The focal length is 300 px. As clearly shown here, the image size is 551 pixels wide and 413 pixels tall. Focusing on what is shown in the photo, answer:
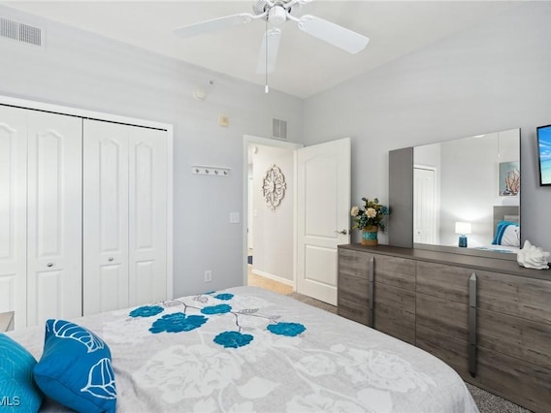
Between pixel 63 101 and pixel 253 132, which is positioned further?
pixel 253 132

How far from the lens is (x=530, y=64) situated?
2382mm

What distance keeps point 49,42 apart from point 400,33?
308 centimetres

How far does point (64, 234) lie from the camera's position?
8.18ft

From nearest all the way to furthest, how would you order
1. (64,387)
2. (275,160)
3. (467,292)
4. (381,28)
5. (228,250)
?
1. (64,387)
2. (467,292)
3. (381,28)
4. (228,250)
5. (275,160)

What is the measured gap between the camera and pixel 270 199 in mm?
5215

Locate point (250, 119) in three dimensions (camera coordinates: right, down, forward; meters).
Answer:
(-0.32, -1.11, 3.80)

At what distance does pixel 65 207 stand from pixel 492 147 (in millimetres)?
3621

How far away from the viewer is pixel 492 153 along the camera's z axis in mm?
2509

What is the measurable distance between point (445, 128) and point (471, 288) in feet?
5.06

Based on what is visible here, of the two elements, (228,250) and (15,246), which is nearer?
(15,246)

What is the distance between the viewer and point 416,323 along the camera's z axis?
8.25ft

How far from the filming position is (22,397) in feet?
2.74

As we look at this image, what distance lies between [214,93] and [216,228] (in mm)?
1593

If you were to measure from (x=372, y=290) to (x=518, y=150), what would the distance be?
163 centimetres

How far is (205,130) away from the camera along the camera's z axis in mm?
3411

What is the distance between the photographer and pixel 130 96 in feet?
9.50

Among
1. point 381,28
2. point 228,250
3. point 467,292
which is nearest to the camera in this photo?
point 467,292

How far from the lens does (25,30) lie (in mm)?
2360

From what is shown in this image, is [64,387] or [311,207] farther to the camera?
[311,207]

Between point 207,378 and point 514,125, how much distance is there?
2.86 metres

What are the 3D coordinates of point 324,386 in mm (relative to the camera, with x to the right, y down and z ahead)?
(172, 639, 1064)

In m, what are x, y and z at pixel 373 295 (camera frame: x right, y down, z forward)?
(0.93, 0.84, 2.87)
